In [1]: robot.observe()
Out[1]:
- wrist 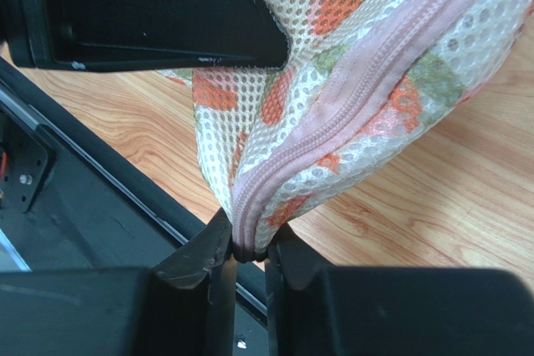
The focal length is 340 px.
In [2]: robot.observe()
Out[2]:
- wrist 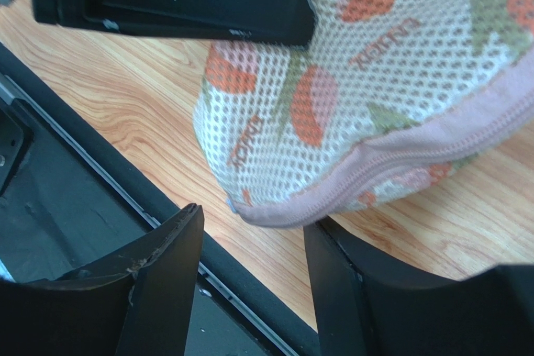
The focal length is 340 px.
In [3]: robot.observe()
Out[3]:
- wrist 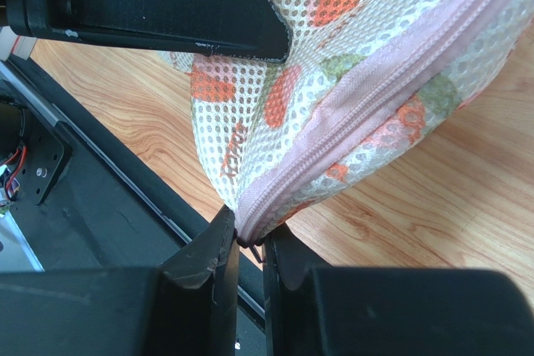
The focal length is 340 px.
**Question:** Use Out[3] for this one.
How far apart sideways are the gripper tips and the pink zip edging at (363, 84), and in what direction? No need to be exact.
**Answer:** 3 cm right

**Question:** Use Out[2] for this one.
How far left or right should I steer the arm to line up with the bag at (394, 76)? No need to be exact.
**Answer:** 4 cm right

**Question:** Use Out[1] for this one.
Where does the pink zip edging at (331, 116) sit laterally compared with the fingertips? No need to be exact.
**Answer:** 2 cm right

